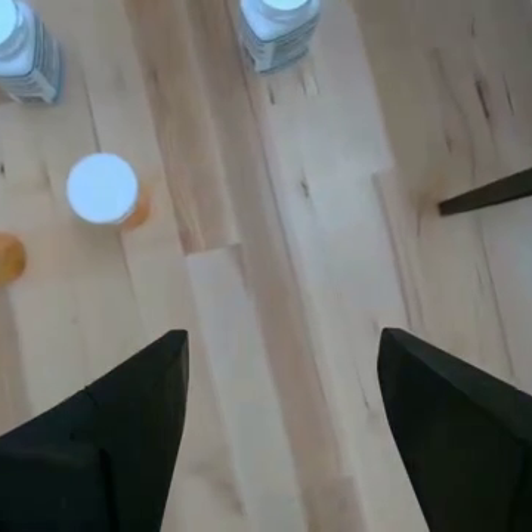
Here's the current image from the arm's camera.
**Question:** What direction should the gripper shift laterally to get closer to the white cap at (102,179)?
**Answer:** Left

**Question:** In the direction the gripper is pointing, would moving 9 centimetres leave the fingertips short of the white cap at (102,179)? (yes/no)
**Answer:** Yes

